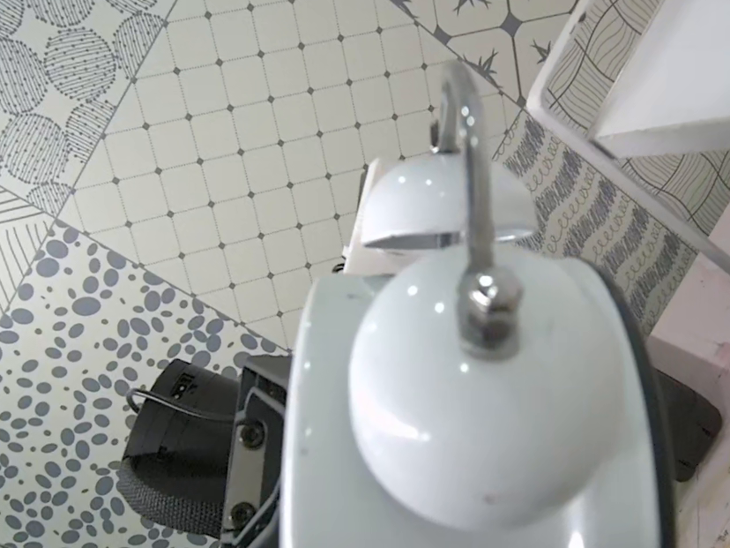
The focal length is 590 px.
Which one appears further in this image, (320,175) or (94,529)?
(94,529)

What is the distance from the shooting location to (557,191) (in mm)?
664

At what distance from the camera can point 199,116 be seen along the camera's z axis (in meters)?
0.629

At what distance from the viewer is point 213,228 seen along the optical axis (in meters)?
0.645

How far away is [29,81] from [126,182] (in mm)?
111

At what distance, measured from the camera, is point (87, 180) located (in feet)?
2.072

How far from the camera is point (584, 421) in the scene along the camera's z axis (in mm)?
67

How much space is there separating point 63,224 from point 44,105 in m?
0.103

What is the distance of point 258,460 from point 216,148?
0.495 meters

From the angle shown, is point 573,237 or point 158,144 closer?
point 158,144

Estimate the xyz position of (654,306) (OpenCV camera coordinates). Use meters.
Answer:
(0.366, 0.038, 0.695)

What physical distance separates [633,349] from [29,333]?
683 millimetres

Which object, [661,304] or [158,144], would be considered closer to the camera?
[158,144]

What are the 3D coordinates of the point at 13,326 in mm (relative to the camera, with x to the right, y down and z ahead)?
(-338, 53, 650)

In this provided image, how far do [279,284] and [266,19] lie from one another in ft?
0.802

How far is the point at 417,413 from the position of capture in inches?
2.64

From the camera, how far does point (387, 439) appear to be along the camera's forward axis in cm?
6.9

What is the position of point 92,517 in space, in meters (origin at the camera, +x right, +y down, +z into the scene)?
(-0.288, 0.250, 0.687)

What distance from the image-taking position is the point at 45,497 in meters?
0.681

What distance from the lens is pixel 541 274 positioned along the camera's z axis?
0.072m

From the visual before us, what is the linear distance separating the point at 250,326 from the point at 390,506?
60.2cm
